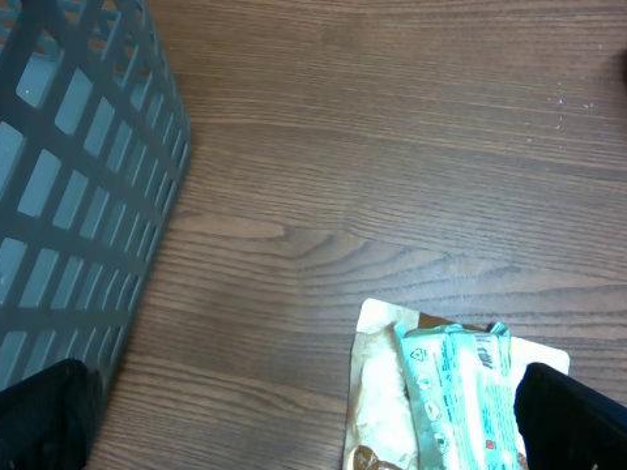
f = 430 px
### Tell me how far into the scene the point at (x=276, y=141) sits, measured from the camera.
36.7 centimetres

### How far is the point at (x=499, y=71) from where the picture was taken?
37.3 centimetres

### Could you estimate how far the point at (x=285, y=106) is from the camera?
37.3 centimetres

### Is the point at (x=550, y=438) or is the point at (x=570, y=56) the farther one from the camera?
The point at (x=570, y=56)

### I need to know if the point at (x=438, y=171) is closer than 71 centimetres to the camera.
Yep

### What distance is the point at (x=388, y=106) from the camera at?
37.0 centimetres

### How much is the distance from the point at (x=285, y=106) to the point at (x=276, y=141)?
3.4 centimetres

